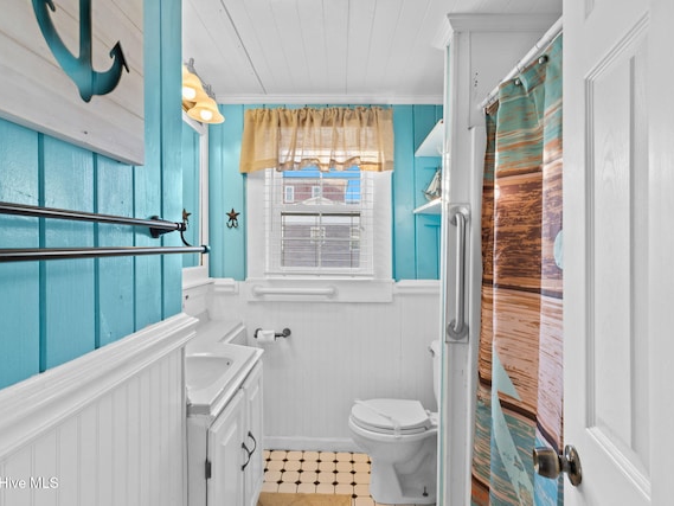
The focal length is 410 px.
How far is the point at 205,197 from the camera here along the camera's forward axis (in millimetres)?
2596

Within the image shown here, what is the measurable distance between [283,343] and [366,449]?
0.82 meters

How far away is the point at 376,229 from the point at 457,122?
3.41 feet

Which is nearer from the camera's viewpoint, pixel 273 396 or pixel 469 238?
pixel 469 238

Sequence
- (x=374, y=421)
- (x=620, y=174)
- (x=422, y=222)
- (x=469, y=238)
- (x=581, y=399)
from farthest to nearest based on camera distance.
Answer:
(x=422, y=222), (x=374, y=421), (x=469, y=238), (x=581, y=399), (x=620, y=174)

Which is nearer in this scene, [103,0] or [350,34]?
[103,0]

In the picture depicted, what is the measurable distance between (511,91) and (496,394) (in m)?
0.96

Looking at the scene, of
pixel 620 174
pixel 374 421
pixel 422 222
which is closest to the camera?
pixel 620 174

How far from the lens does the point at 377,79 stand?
2.37 meters

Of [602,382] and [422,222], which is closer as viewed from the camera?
[602,382]

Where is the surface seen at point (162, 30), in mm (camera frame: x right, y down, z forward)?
(-502, -641, 1176)

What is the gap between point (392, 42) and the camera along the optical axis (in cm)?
193

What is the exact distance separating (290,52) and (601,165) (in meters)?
1.73

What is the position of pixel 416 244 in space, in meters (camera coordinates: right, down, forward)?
(0.50, -0.05, 2.63)

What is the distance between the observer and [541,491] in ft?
3.36

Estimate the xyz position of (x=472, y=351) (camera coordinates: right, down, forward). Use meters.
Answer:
(0.53, 0.39, 1.64)

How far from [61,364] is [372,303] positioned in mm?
2008

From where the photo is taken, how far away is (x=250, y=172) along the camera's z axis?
2605mm

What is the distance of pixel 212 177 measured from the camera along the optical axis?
2.64 m

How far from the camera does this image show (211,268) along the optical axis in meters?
2.64

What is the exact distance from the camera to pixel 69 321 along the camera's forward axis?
774 mm

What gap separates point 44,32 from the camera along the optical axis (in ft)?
2.22

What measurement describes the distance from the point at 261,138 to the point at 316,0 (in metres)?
1.07
